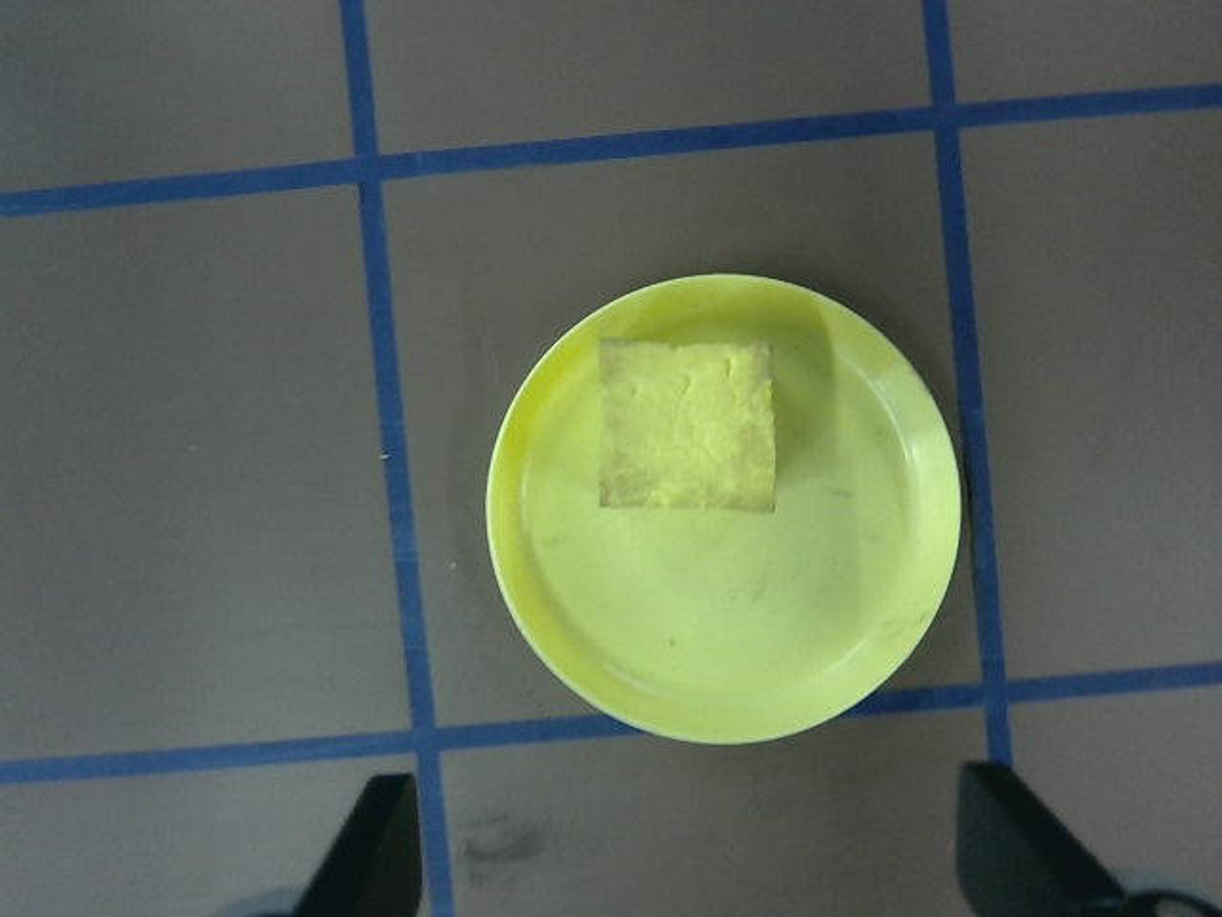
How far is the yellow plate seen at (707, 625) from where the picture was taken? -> Roughly 14.2 inches.
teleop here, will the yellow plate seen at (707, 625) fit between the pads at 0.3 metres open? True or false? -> True.
